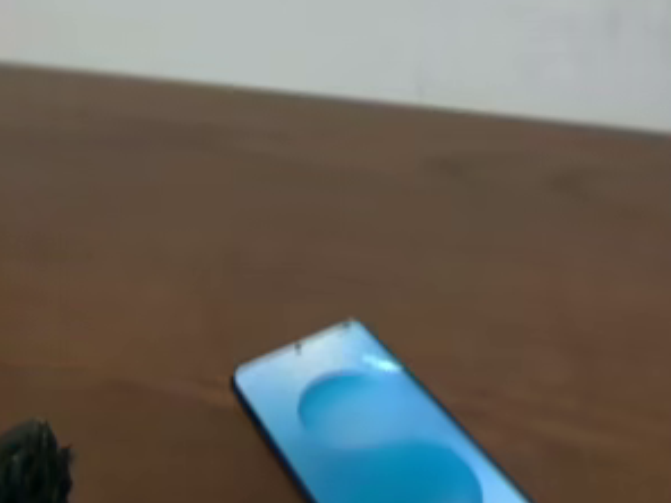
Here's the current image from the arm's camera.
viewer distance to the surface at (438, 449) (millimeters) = 325
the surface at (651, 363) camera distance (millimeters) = 370
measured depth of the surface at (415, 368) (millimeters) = 368
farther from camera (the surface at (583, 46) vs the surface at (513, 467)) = surface at (583, 46)
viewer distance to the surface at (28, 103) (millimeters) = 608
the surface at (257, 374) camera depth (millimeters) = 361
